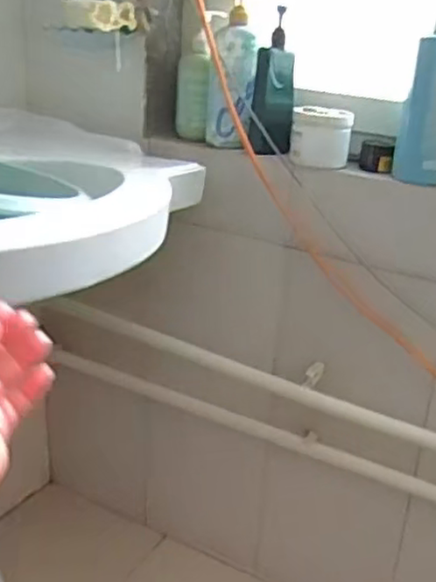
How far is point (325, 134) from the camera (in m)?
0.901
